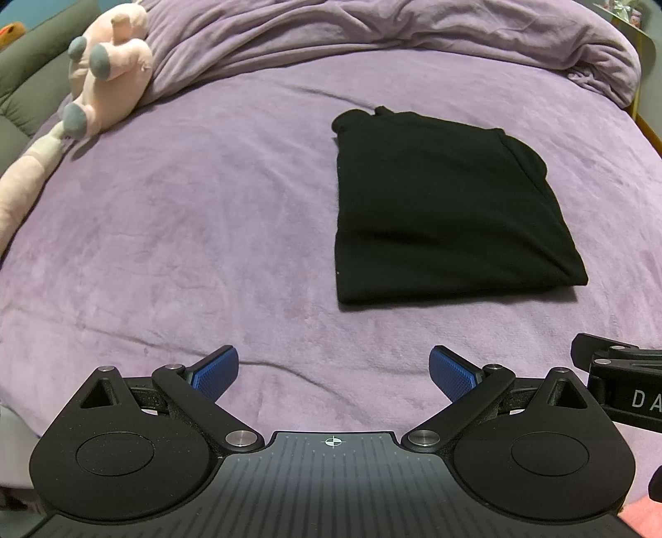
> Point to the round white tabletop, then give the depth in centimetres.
I'd need a view that shows the round white tabletop, and this one doesn't.
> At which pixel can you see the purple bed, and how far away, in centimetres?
<207, 207>, 32.9 cm
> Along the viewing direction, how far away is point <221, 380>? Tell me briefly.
It's about 10.9 cm away.
